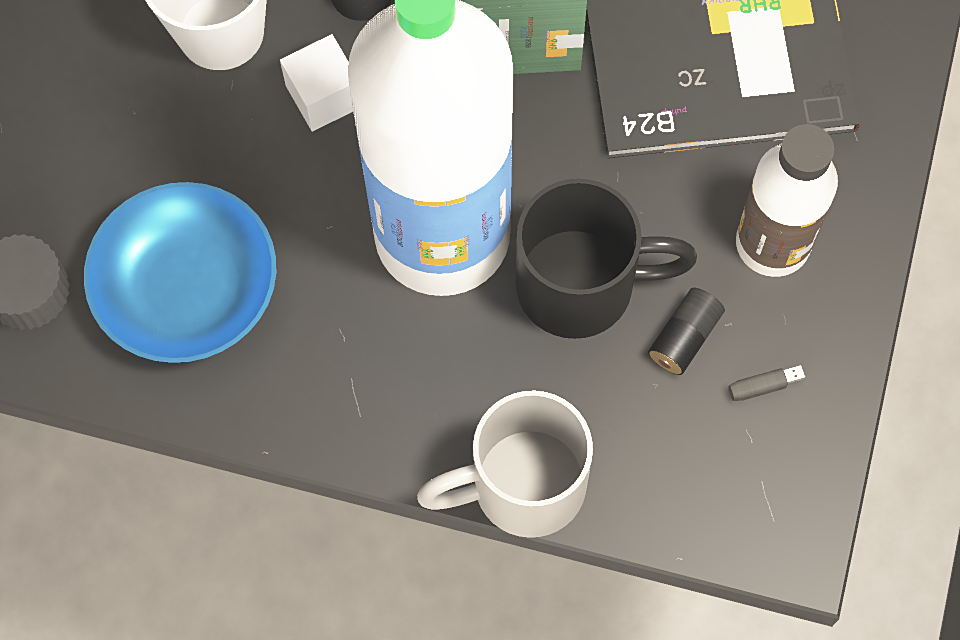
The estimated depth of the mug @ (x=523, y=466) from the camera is 1.2 m.
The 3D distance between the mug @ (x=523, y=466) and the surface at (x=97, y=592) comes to 0.8 m.
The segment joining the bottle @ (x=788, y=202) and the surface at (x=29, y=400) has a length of 0.5 m.
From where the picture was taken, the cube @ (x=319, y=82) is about 1.2 m away.
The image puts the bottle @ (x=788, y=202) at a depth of 1.1 m.
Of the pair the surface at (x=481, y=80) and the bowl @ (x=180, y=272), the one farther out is the bowl @ (x=180, y=272).
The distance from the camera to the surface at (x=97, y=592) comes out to 1.9 m.
